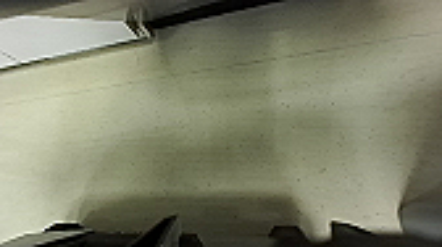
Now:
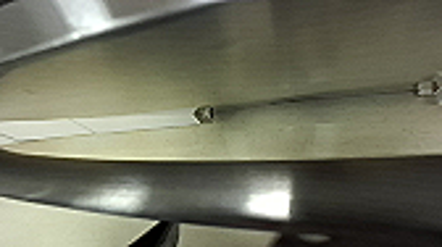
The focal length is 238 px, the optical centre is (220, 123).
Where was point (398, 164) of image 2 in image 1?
on the gripper
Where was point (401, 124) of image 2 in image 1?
[333, 27]
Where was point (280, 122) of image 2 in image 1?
[222, 35]
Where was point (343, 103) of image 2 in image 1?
[282, 11]
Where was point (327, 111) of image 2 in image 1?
[268, 20]
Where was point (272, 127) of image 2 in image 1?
[214, 40]
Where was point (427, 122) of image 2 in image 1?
[356, 23]
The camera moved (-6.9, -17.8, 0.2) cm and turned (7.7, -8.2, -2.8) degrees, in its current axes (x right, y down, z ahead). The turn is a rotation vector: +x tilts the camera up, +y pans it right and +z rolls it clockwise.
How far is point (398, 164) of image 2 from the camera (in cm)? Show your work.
Match in image 1: it moves with the camera, so can't triangulate
Depth ≈ 7.7 cm
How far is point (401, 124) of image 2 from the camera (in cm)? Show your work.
Match in image 1: (333, 27)
Lens distortion: small
Corrected for the turn = (333, 27) rotated by (-7.7, 8.2, 2.8) degrees = (376, 63)
Shift in y = 63 - 124 = -61 px
Pixels from centre = 63 - 123 = -60 px
Depth = (focal length · move down - pixels from centre · move ahead) / shift = (238 · (-17.8) - (-60) · 0.2) / (-61) = (-4236.4 - (-12)) / (-61) = -4224.4 / (-61) = 69.3 cm
